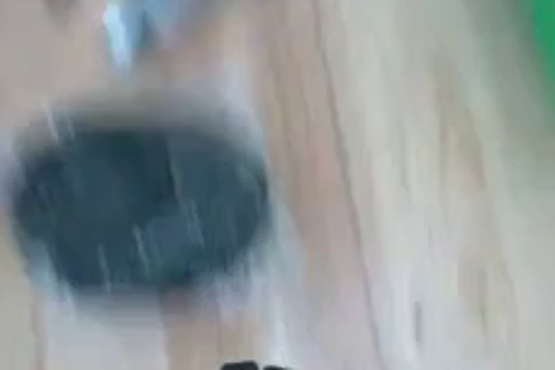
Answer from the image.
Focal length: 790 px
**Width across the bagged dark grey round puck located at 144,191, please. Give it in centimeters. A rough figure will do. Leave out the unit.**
9

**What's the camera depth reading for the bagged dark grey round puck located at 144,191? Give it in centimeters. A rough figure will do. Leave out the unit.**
29

